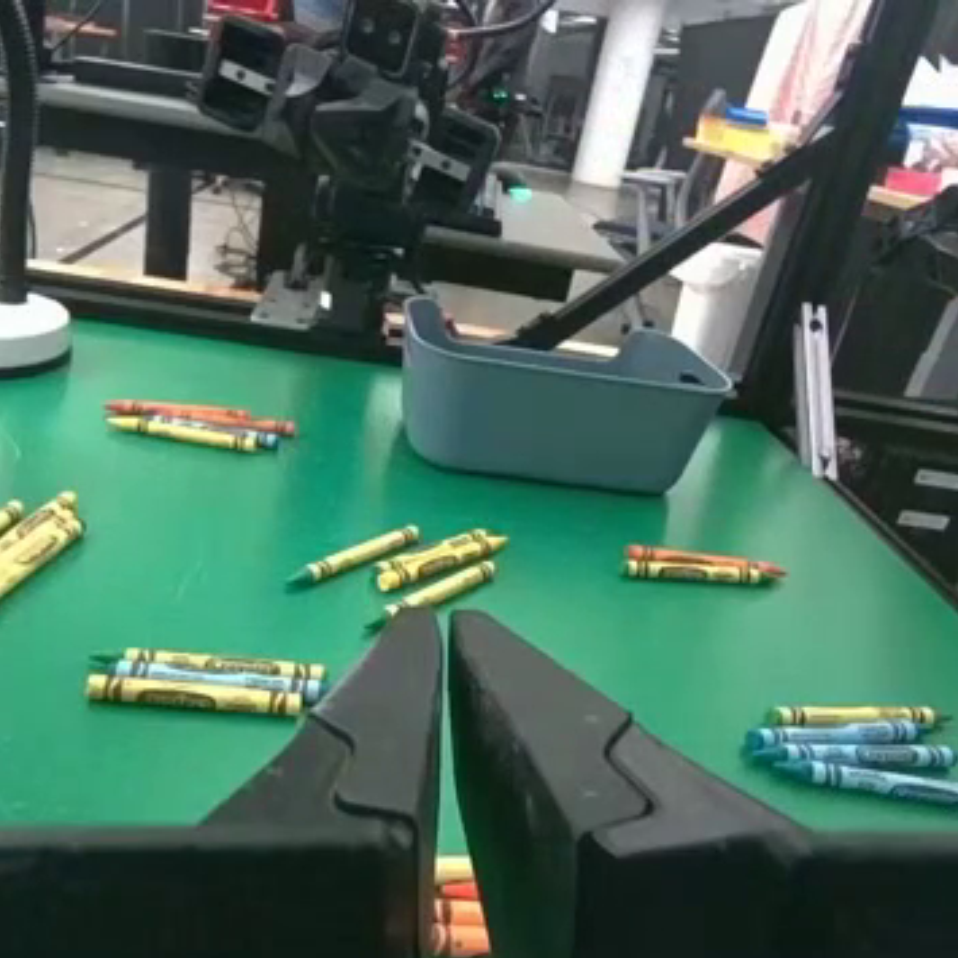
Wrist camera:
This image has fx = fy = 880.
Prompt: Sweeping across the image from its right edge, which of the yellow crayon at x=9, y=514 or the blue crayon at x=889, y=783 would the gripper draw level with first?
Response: The blue crayon

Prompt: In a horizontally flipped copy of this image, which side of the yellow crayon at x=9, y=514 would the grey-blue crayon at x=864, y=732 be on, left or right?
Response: Left

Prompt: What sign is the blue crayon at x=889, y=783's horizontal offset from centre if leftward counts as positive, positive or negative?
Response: Negative

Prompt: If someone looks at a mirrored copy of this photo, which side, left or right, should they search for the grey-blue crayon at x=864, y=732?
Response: Left

